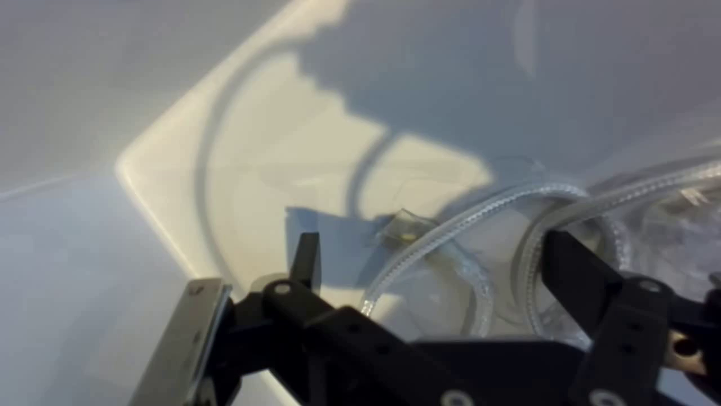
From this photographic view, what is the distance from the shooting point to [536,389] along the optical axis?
0.079m

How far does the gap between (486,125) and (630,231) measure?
68 millimetres

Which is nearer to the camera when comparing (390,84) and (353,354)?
(353,354)

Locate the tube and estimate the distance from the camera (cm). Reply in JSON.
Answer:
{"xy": [465, 223], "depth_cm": 16.5}

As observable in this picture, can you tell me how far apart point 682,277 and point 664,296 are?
0.068 m

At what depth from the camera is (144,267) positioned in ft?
0.621

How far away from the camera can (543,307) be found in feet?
0.566

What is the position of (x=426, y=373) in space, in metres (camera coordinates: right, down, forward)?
(0.012, 0.031, 0.075)

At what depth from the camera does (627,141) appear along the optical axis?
5.92 inches

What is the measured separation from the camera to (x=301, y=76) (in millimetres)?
165

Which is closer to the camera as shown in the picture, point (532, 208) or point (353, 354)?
point (353, 354)

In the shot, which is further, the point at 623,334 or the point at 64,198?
the point at 64,198

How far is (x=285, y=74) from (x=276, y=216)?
6.0cm

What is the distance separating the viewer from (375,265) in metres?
0.182

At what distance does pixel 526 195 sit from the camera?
0.525 ft

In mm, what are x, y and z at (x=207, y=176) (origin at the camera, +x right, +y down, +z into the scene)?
(-68, -12, 184)

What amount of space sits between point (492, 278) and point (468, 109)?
0.071 metres

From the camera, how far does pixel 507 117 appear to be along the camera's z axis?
0.511ft
